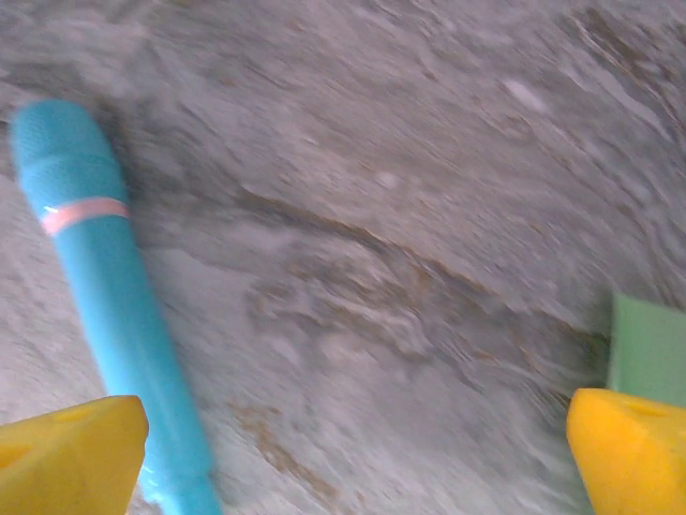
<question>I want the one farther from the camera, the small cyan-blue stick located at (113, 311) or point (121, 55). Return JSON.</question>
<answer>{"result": "point (121, 55)"}</answer>
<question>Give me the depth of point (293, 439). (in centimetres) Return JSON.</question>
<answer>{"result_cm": 21.4}</answer>
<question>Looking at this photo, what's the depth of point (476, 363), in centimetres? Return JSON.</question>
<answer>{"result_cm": 23.0}</answer>
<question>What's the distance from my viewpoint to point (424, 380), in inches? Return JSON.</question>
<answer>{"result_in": 8.9}</answer>
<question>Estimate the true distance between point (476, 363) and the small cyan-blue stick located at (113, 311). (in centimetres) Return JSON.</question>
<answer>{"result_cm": 18.6}</answer>
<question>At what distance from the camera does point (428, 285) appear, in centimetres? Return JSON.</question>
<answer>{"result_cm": 24.0}</answer>
